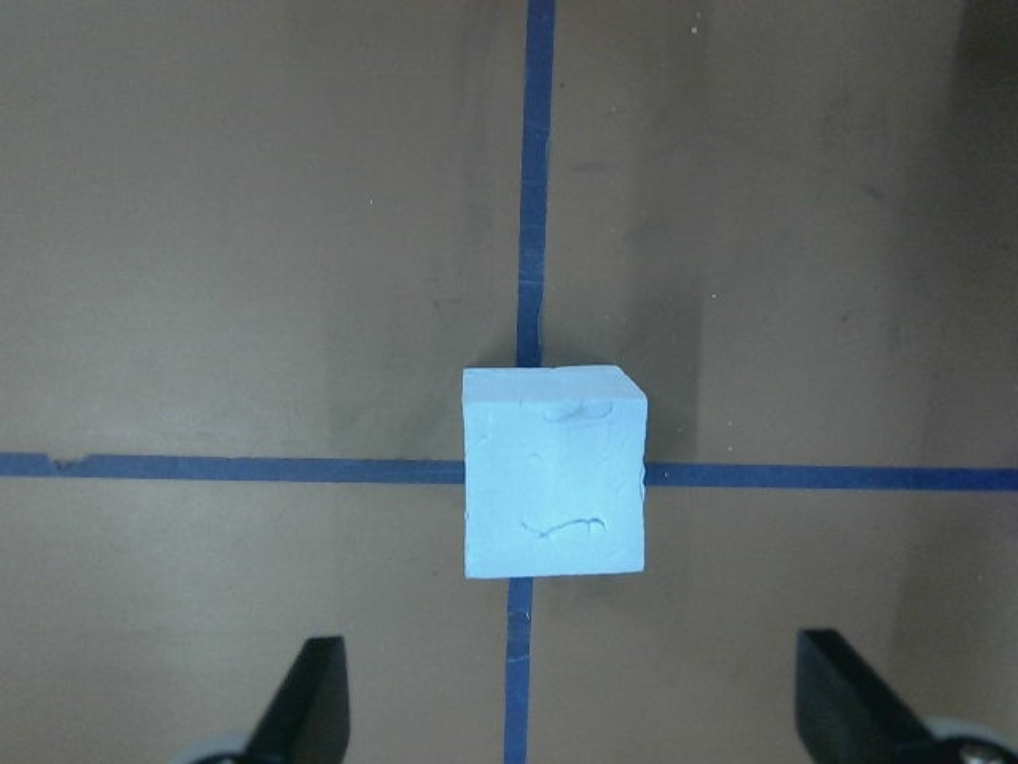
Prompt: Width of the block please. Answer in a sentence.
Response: The real-world width of the block is close to 5.7 cm.

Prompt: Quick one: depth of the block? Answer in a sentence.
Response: In camera coordinates, the block has a depth of 23.7 cm.

